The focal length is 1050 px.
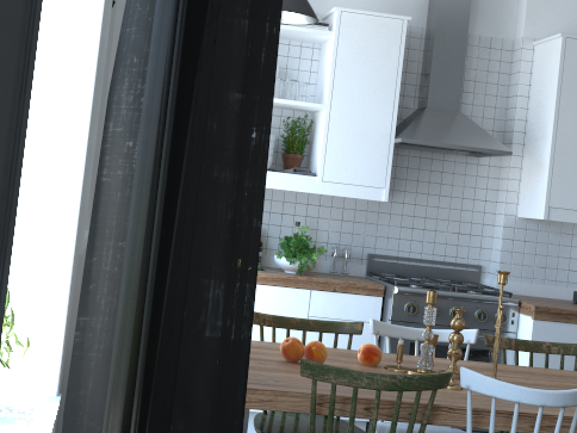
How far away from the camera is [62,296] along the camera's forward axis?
7.97 feet

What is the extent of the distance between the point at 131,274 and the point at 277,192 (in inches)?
210

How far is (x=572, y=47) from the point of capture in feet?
19.2

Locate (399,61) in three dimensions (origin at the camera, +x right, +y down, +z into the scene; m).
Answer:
(0.62, -0.87, 5.84)

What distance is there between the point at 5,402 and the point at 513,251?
172 inches

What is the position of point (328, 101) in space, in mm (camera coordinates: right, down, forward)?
(220, -633, 5777)

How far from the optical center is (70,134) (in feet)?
7.94

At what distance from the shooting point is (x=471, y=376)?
317 centimetres

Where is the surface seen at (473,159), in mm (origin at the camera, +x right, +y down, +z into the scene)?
(1111, -346, 6320)

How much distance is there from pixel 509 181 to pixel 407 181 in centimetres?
60

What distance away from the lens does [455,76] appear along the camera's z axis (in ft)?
20.0

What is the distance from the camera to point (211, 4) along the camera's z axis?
1.30 ft

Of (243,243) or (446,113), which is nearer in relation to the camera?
(243,243)

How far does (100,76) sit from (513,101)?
3941 millimetres

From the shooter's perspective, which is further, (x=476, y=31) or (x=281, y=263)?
(x=476, y=31)

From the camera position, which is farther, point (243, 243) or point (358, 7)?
point (358, 7)

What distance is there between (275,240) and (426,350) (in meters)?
2.49

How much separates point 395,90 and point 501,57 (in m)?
0.88

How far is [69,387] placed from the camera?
112cm

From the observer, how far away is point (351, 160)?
581 centimetres

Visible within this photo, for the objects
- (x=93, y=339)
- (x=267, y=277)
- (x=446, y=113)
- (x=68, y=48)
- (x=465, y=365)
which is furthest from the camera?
(x=446, y=113)

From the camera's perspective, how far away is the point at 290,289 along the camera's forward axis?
5.65 m

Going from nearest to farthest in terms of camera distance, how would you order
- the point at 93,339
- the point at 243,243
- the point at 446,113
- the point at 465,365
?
the point at 243,243 → the point at 93,339 → the point at 465,365 → the point at 446,113
